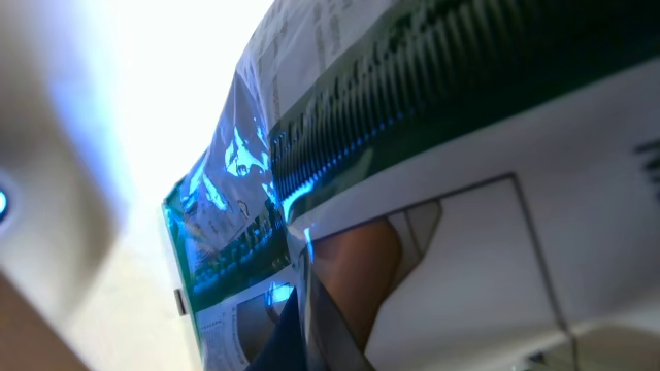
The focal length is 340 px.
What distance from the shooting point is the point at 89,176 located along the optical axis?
0.257 meters

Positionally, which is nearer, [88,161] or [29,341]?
[88,161]

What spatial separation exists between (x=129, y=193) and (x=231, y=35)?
0.150 m

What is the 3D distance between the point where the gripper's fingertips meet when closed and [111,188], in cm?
24.2

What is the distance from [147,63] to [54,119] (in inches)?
3.23

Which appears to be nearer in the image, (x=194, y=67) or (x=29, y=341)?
(x=194, y=67)

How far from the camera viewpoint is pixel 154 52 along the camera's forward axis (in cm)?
21.7

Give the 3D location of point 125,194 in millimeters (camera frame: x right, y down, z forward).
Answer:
(-162, 8, 267)

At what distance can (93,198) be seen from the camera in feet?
0.875

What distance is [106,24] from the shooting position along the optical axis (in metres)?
0.207

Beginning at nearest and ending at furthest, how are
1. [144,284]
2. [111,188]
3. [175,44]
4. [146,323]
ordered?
[175,44]
[111,188]
[144,284]
[146,323]

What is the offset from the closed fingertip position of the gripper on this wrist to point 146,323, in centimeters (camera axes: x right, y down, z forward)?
(-18.7, 10.9, 24.9)

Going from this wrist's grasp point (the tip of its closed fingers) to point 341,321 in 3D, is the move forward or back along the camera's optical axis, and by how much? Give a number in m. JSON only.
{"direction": "back", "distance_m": 0.024}

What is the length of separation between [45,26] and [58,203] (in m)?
0.136

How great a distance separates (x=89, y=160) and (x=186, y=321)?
0.623 feet

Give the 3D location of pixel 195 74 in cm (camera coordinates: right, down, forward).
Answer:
(-8.9, -7.4, 22.6)

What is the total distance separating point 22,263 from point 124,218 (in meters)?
0.110

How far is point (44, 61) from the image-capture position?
0.705 feet

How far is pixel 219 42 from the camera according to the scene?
0.217 metres

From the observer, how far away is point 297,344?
63mm

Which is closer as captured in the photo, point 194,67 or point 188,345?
point 194,67

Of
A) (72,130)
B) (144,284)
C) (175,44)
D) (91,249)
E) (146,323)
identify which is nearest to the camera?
(175,44)

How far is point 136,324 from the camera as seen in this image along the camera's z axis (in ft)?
1.128

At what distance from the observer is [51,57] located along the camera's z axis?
0.214 meters

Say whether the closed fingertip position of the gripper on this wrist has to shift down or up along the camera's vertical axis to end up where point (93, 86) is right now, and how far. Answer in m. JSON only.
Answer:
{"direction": "up", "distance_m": 0.101}

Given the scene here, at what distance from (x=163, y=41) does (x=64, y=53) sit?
64 millimetres

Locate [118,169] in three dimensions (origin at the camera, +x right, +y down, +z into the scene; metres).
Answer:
(-0.161, -0.011, 0.256)
